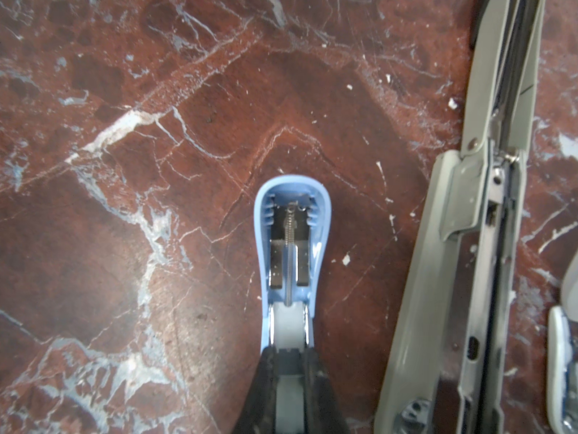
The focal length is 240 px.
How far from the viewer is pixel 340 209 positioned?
0.135 metres

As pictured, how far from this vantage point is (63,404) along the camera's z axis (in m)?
0.108

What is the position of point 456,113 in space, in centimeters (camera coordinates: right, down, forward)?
(10.3, -6.0, 15.1)

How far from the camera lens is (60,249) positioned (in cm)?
12.1

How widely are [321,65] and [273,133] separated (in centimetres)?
5.3

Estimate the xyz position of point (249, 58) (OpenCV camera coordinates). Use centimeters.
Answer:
(-2.4, -9.1, 14.9)

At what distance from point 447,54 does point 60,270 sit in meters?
0.251

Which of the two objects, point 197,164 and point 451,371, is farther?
point 197,164

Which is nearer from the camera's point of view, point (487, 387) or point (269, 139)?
point (487, 387)

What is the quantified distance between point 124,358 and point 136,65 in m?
0.149

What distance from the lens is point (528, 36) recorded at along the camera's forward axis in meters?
0.136

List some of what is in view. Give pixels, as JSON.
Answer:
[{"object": "blue stapler", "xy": [289, 241]}]

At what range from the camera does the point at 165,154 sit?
134 millimetres

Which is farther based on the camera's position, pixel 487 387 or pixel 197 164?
pixel 197 164

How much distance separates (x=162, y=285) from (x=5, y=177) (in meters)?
0.100

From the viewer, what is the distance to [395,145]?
0.144 metres

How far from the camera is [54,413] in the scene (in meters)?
0.108

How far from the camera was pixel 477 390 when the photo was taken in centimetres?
9.5
